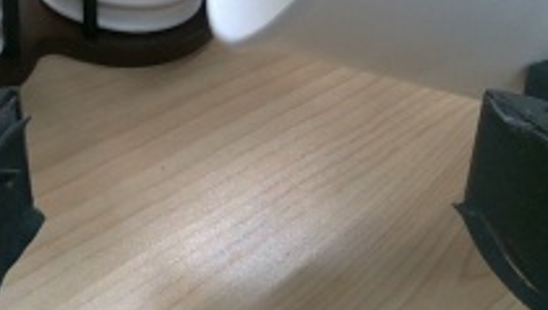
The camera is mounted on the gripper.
I want the one farther from the camera, the spot at <199, 188> or the spot at <416, 42>. -> The spot at <199, 188>.
Distance, the spot at <199, 188> to the spot at <137, 290>? -> 5.0 centimetres.
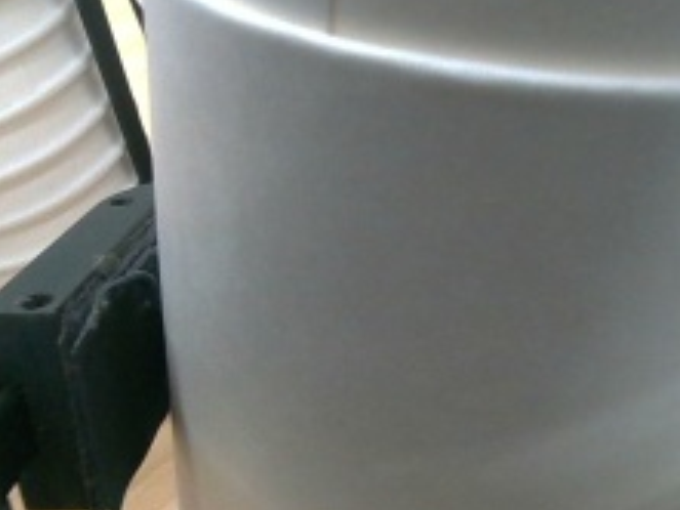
I want the one farther from the camera, the spot at <487, 142> or the spot at <4, 410>. -> The spot at <4, 410>.
Distance, the spot at <100, 145> to the spot at <487, 142>? -> 18.5 centimetres.
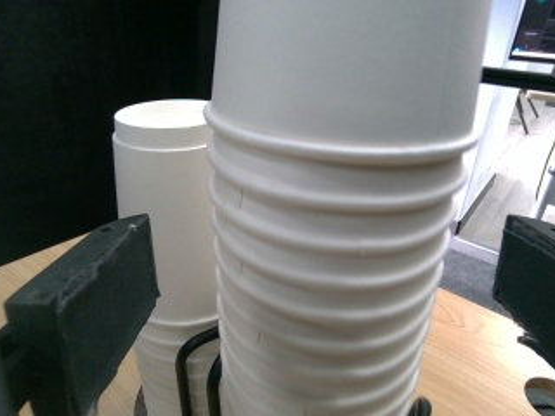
I want the one farther from the camera, the spot at <375, 288> or the spot at <503, 208>. -> The spot at <503, 208>.
Distance, the spot at <503, 208> to the spot at <347, 392>? -> 216.5 centimetres.
